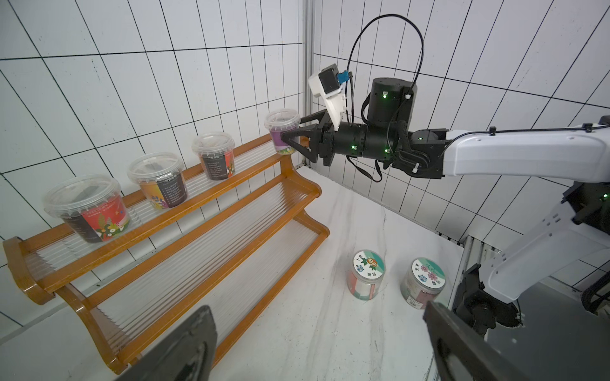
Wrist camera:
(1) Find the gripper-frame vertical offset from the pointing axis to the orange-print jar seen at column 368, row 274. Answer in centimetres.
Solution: down 29.8 centimetres
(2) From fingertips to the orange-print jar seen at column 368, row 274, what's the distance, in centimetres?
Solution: approx 44.1 centimetres
